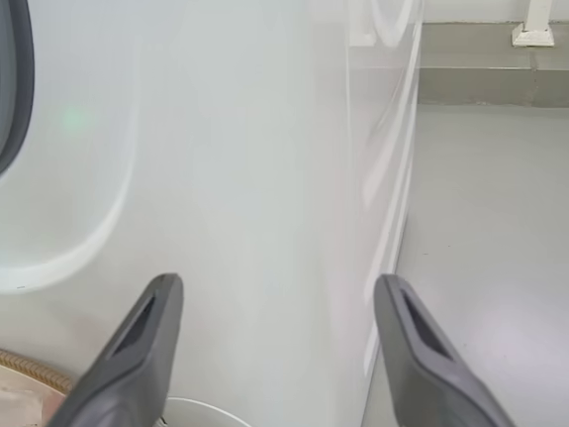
Could you figure out which of point (465, 235) and point (12, 155) is farther away? point (465, 235)
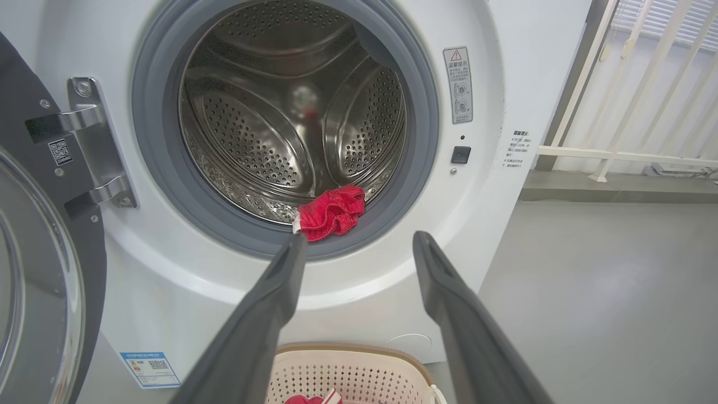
Could you figure out which of point (438, 222) and point (403, 48) is farther away? point (438, 222)
